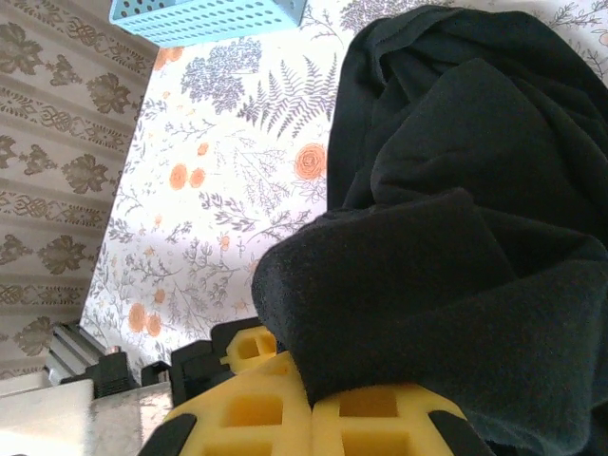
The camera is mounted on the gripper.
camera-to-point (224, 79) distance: 19.2 in.
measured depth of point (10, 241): 21.9 in.
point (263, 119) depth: 17.1 in.
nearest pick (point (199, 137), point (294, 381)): Point (294, 381).
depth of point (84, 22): 22.4 in.
